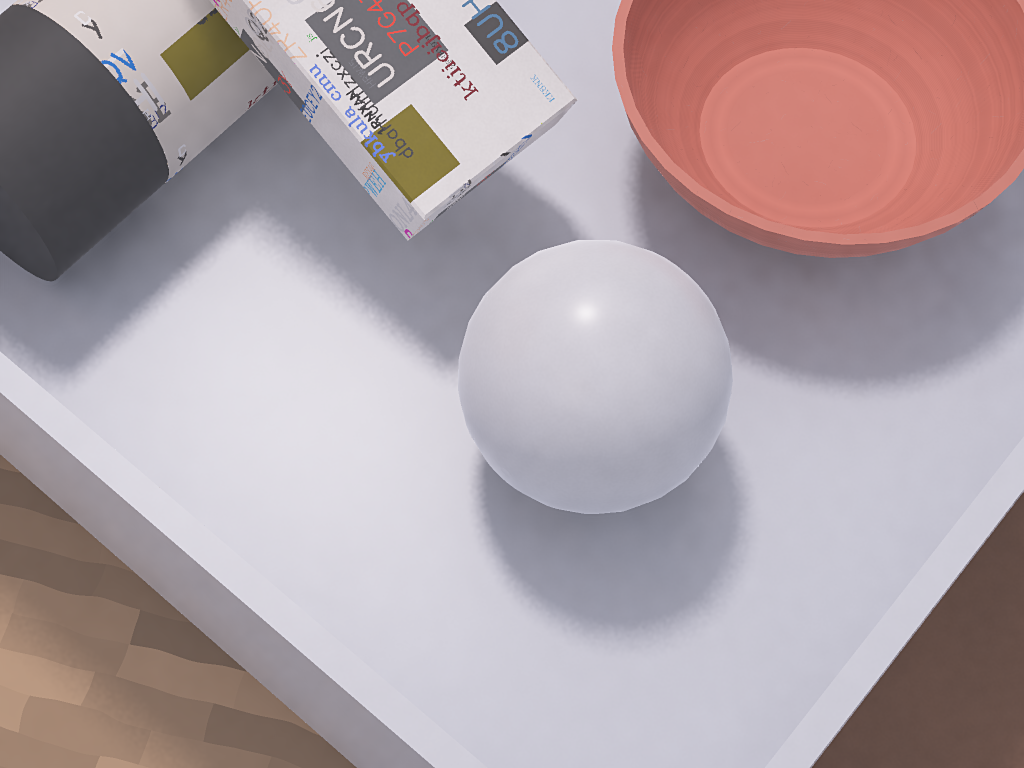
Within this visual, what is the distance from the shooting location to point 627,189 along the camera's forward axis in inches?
18.53

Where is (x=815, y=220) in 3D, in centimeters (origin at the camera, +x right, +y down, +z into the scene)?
(8.4, -4.5, 46.2)

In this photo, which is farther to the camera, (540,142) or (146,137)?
(540,142)

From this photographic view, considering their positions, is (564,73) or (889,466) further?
(564,73)

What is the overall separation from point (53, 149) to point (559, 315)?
13.5 centimetres

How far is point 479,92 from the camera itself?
0.42 m

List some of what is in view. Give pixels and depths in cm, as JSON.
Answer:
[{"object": "ball", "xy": [595, 376], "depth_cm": 37.4}]

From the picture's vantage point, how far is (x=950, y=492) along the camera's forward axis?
43.1cm

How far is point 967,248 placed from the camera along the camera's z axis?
1.522ft

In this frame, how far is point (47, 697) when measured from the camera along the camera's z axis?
0.41 m

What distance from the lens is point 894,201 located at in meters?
0.46

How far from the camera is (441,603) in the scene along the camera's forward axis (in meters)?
0.42

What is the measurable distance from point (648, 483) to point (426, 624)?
6.9 cm

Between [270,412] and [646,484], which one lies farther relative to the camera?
[270,412]

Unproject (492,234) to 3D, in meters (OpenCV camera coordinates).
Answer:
(-0.005, -0.041, 0.463)

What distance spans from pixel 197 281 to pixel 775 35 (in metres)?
0.18

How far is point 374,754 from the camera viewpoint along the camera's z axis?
1.202ft

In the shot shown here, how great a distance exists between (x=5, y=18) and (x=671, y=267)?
18.2cm
